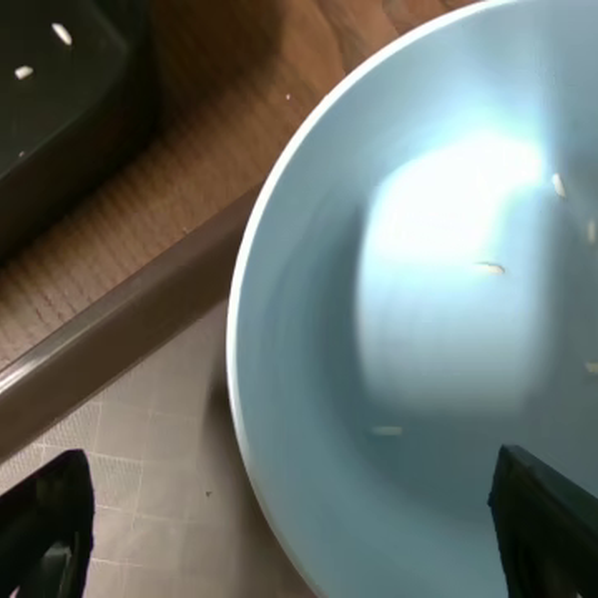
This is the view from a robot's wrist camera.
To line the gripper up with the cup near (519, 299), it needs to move 5.3 cm right.
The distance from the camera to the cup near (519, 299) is 12.8 cm.
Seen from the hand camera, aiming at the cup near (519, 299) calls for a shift up.
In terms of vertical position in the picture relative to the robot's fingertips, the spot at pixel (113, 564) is further down.
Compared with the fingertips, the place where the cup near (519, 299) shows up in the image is higher.
